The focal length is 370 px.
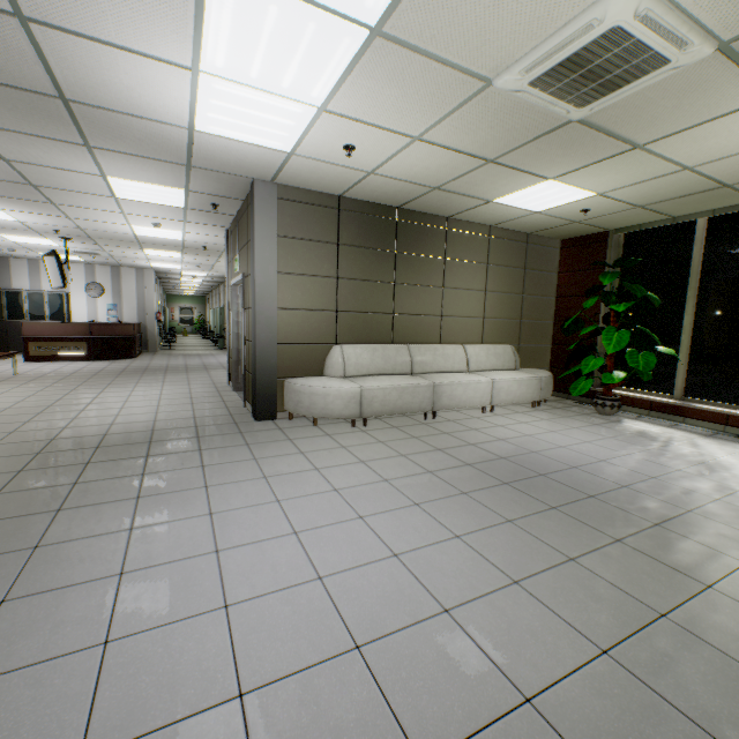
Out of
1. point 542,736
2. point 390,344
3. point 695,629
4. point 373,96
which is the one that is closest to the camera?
point 542,736

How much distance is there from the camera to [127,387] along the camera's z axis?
7.50 m

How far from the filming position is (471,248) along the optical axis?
670 cm

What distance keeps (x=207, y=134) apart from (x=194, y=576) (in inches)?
157

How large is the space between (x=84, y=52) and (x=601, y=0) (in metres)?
3.37

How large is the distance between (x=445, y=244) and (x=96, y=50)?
16.4 ft

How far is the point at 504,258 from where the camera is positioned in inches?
279

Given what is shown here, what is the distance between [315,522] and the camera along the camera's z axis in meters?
2.68

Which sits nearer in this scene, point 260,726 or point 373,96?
point 260,726

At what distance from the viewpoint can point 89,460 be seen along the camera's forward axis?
12.1 feet

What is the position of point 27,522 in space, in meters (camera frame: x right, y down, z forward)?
(-2.38, 1.06, 2.56)

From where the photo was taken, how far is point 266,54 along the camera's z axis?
2594 mm

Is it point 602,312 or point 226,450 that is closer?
point 226,450

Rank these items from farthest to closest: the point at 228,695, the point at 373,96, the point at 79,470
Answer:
1. the point at 79,470
2. the point at 373,96
3. the point at 228,695

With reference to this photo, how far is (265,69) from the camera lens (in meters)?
2.75

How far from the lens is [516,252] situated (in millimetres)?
7207

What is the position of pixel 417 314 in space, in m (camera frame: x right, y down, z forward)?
(0.82, -0.94, 6.34)

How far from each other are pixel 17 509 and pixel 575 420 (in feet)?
21.9

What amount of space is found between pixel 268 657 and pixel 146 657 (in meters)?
0.52

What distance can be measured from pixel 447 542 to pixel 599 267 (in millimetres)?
6741

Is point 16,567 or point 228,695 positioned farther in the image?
point 16,567

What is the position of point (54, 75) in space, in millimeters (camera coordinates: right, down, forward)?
(-2482, -2318, 2914)

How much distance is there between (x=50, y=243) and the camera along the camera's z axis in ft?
32.2
